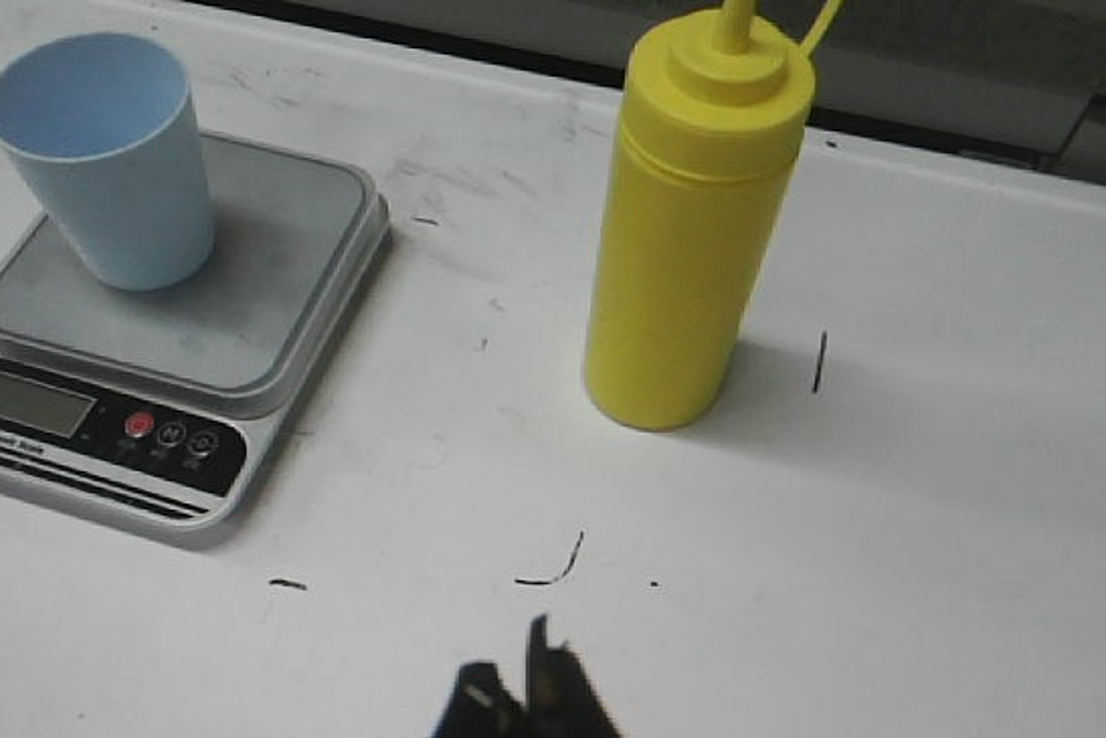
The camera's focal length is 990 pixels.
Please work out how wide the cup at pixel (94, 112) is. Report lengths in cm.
Something like 7.1 centimetres.
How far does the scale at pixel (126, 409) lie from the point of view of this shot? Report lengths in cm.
About 42.0 centimetres.
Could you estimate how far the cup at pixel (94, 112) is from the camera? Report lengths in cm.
About 40.9 centimetres from the camera.
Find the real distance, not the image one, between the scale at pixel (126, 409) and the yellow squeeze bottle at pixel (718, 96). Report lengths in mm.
Estimated: 267 millimetres.
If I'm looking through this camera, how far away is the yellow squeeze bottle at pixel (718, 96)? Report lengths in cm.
Approximately 31.1 centimetres.
